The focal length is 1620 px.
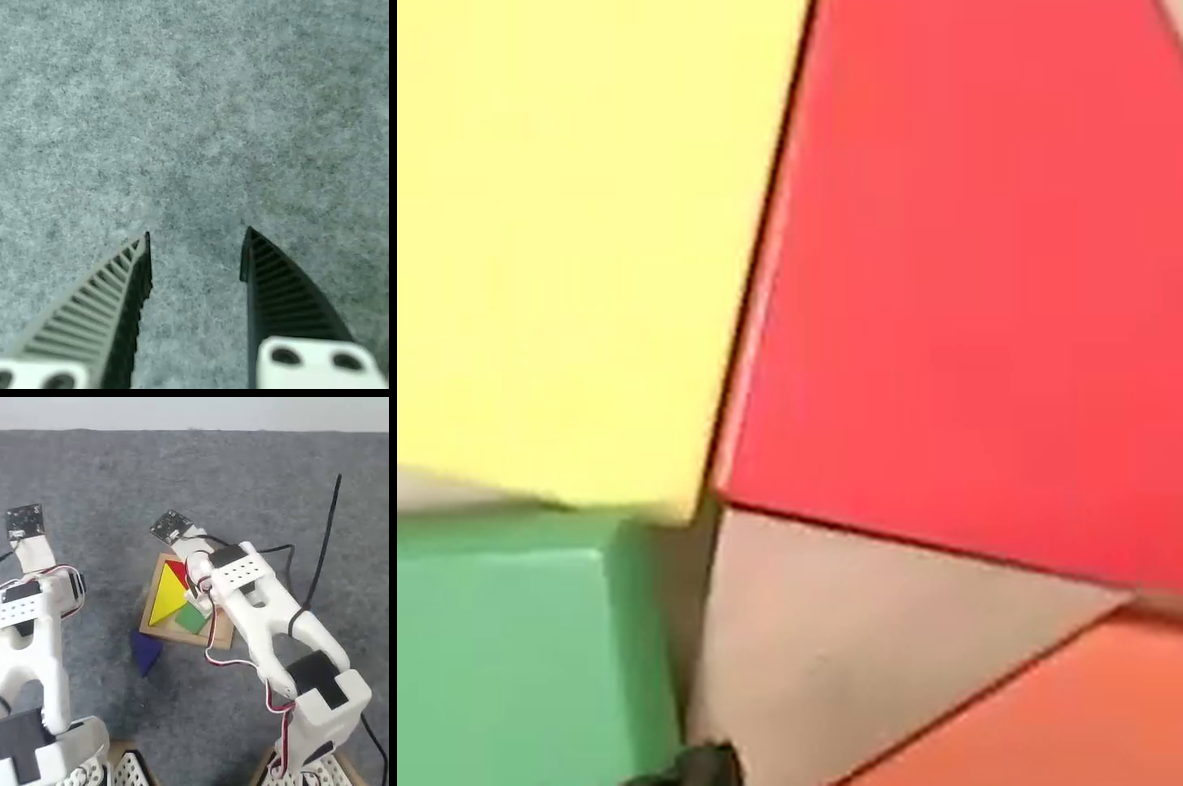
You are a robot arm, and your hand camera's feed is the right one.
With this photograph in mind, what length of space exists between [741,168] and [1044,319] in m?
0.026

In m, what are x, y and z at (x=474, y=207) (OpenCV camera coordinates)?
(-0.024, -0.014, 0.126)

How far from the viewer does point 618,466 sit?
129 millimetres

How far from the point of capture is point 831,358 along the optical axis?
12.8cm

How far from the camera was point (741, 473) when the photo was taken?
0.130m

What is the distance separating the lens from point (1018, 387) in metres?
0.129

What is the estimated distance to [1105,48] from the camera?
0.411 ft

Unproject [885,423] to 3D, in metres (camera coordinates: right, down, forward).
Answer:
(0.008, 0.002, 0.129)

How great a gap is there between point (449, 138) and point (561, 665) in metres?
0.041

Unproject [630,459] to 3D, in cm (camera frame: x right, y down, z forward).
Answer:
(-1.3, 0.5, 12.9)

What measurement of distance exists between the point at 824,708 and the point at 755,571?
1.3 cm

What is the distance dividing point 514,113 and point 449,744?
4.9cm

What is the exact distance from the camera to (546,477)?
0.129 metres

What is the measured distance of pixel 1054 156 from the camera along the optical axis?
4.98 inches

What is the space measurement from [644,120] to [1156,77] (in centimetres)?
3.9

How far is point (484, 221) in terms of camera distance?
126 mm

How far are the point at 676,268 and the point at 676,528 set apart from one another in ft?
0.069

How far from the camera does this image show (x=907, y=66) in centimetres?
12.5
